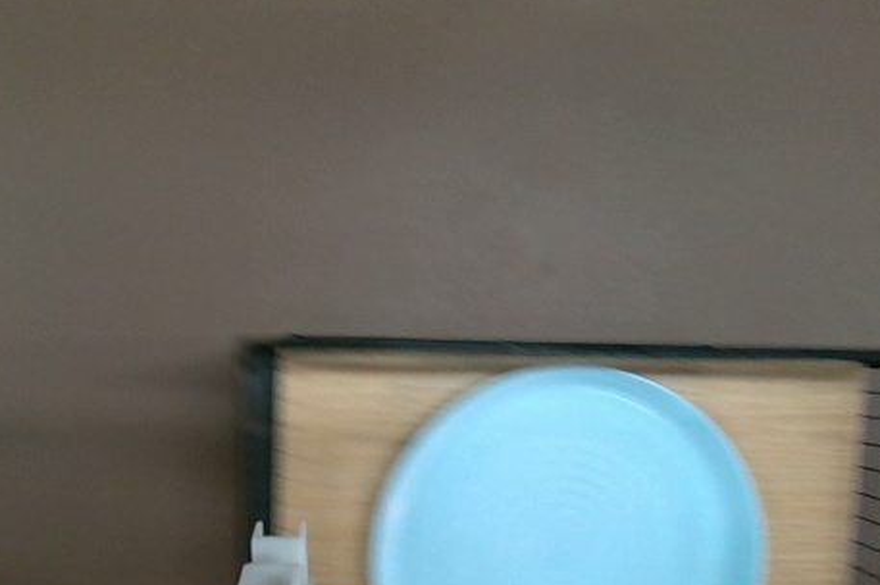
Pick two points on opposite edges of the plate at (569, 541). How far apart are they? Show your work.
Physical size: about 18.6 cm
Opposite edges: (373, 538), (762, 571)
Apparent size = sqrt((762 - 373)^2 + (571 - 538)^2) = 390 px
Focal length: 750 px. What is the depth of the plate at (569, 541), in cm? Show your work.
Distance from the camera = focal length * physical size / apparent size = 750 * 18.6 / 390 = 35.8 cm
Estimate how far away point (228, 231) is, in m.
0.508
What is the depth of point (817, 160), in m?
0.507
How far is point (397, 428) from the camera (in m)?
0.361
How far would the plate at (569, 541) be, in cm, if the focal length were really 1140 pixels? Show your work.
Distance from the camera = focal length * physical size / apparent size = 1140 * 18.6 / 390 = 54.4 cm
